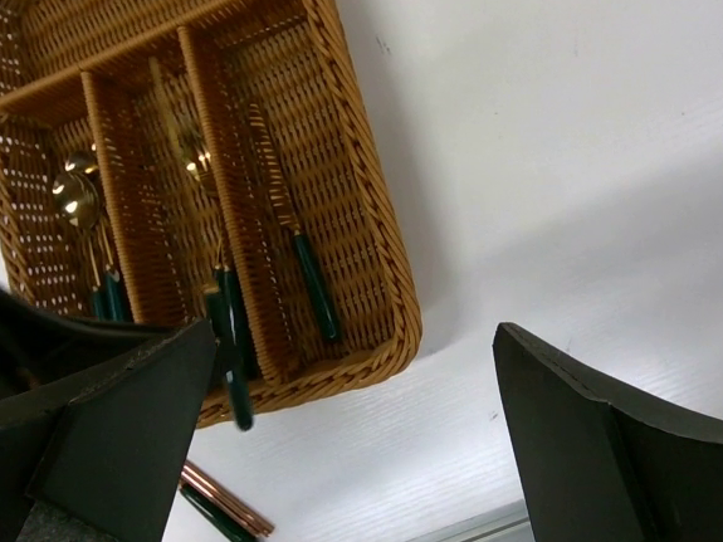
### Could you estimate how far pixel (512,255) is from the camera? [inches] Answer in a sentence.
Looking through the camera, pixel (512,255) is about 13.4 in away.

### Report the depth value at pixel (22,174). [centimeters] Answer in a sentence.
Pixel (22,174) lies at roughly 39.6 cm from the camera.

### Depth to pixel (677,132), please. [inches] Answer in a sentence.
From the viewpoint of this photo, pixel (677,132) is 12.3 in away.

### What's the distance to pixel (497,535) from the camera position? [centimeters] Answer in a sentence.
Measured from the camera, pixel (497,535) is 34.4 cm away.

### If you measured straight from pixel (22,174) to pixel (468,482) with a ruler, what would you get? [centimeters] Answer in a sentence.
Pixel (22,174) and pixel (468,482) sit about 41.8 cm from each other.

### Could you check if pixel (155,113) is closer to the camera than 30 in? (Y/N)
Y

